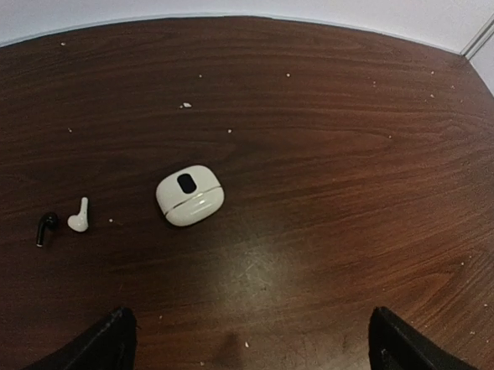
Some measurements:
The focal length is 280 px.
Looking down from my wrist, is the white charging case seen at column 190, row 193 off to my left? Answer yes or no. yes
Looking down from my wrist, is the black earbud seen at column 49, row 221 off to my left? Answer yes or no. yes
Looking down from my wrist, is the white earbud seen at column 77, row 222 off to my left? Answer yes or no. yes
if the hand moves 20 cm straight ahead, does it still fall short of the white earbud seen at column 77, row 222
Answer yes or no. no
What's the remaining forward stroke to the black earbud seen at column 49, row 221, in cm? About 9.8 cm, forward only.
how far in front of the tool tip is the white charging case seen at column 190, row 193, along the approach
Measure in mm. Close to 134 mm.
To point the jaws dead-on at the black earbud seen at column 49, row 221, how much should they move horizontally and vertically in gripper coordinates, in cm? Move 17.0 cm left and 2.5 cm down.
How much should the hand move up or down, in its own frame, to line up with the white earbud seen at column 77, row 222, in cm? You'd move 2.8 cm down.
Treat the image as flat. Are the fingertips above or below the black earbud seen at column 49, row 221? The fingertips appear below the black earbud seen at column 49, row 221 in the image.
